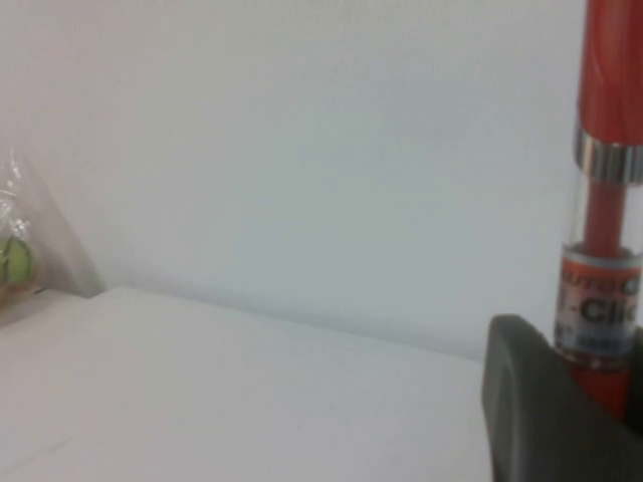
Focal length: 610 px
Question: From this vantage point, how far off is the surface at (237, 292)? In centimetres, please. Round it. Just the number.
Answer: 73

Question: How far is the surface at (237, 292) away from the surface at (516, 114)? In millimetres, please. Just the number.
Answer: 400

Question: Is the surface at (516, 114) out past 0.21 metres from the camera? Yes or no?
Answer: Yes

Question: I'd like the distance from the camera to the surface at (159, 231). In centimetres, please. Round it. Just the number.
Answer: 77

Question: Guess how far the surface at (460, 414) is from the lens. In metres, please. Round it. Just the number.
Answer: 0.50

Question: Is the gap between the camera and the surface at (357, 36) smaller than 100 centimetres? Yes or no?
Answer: Yes

